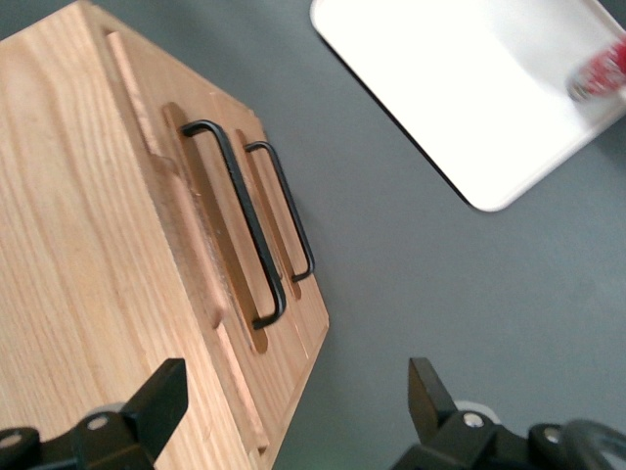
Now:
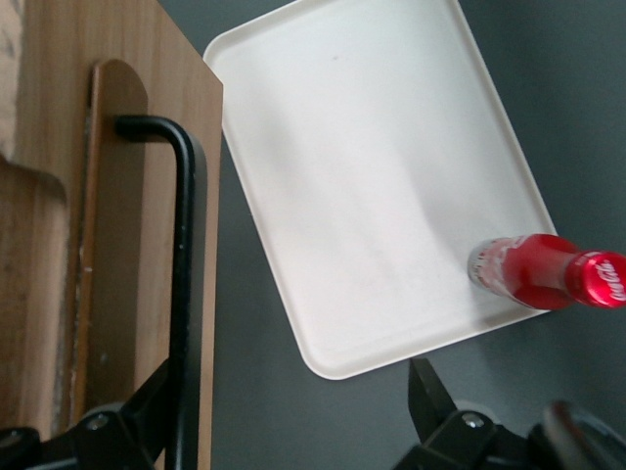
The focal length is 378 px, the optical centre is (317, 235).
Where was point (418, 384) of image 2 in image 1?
on the gripper
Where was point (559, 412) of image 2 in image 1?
on the gripper
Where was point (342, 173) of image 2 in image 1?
[449, 62]
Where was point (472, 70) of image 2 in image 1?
out of view
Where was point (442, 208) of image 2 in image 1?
[534, 56]
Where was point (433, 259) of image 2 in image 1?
[540, 97]
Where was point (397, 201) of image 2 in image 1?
[497, 65]
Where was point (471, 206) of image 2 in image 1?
[556, 45]
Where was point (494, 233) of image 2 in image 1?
[580, 58]
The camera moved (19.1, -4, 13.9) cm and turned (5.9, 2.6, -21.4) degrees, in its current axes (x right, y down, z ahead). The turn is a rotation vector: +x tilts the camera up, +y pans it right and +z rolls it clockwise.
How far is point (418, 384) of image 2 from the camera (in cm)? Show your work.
In image 1: it moves with the camera, so can't triangulate
Depth by eye ≈ 12.2 cm
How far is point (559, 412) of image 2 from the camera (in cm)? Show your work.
In image 1: it moves with the camera, so can't triangulate
Depth by eye ≈ 9.9 cm
